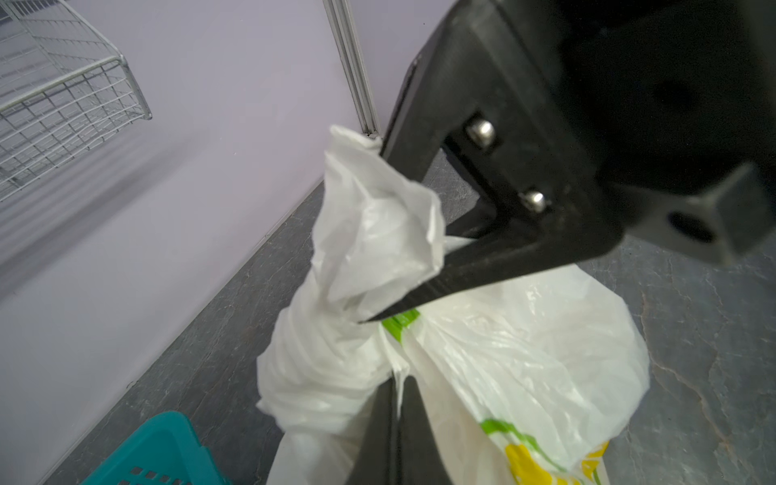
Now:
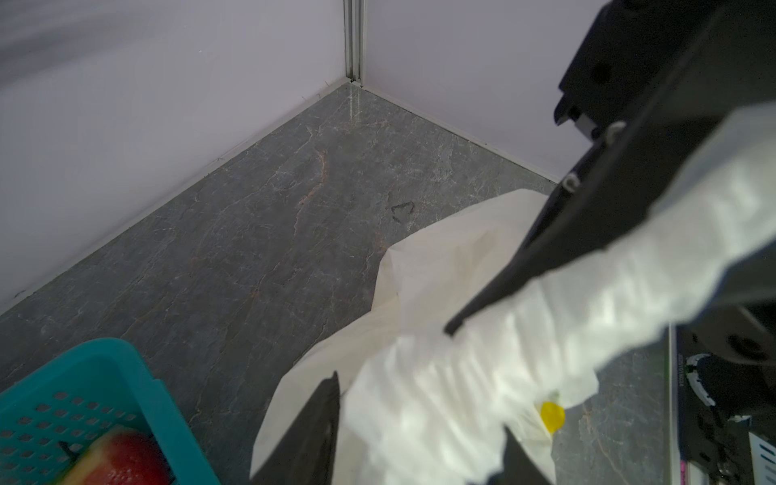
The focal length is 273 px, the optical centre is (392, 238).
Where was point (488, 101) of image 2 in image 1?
hidden
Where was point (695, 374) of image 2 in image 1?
out of view
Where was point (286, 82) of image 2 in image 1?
[310, 155]
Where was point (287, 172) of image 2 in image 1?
hidden
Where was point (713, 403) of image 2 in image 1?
out of view
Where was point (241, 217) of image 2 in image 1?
[284, 281]
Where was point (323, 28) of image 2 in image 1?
[332, 100]
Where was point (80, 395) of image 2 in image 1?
[152, 469]
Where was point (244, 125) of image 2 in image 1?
[281, 201]
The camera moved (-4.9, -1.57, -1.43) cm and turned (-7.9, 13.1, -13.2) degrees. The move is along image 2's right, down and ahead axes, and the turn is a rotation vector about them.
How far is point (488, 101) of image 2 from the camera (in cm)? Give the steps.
Same point in image 1: hidden, so can't triangulate
Depth by eye ≈ 56.7 cm
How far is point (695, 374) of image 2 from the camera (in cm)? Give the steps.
Same point in image 1: out of view, so can't triangulate
Depth by eye ≈ 34.5 cm
